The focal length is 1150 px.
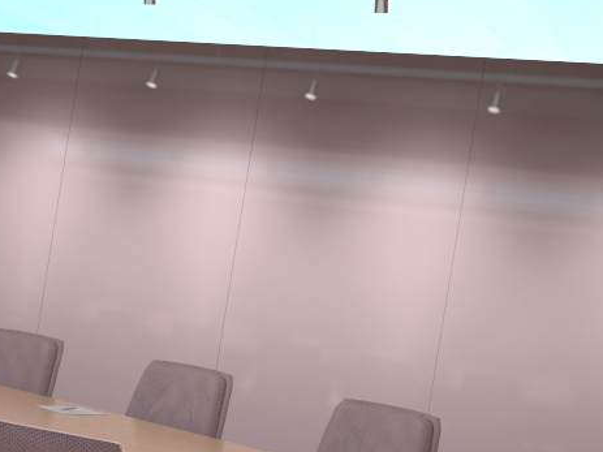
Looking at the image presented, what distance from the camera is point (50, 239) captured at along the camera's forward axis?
8.68 metres

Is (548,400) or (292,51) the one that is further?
(292,51)

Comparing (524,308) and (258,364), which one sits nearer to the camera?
(524,308)

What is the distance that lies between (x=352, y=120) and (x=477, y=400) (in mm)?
2038

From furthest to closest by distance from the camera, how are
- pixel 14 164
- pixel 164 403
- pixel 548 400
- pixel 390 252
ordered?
1. pixel 14 164
2. pixel 390 252
3. pixel 548 400
4. pixel 164 403

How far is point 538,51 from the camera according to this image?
771cm

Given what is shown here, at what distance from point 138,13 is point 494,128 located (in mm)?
3114

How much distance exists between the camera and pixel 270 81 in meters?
8.10

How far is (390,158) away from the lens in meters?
7.68

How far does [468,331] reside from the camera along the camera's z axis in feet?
24.0

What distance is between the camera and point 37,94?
890cm

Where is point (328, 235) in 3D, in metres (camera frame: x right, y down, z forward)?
(0.18, 0.06, 7.78)

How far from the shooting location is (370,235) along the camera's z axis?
766cm

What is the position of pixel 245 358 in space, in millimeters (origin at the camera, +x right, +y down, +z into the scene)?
(-386, 916, 7911)

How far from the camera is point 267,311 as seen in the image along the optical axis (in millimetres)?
7889

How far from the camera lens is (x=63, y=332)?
8.54m

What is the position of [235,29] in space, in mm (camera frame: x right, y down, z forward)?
(-494, -1448, 8647)

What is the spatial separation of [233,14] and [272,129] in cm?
113

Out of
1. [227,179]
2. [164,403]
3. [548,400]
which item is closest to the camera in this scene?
[164,403]

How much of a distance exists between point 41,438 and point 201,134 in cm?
600

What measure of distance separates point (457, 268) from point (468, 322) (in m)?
0.35

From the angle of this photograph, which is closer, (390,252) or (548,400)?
(548,400)

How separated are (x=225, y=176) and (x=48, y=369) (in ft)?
10.0
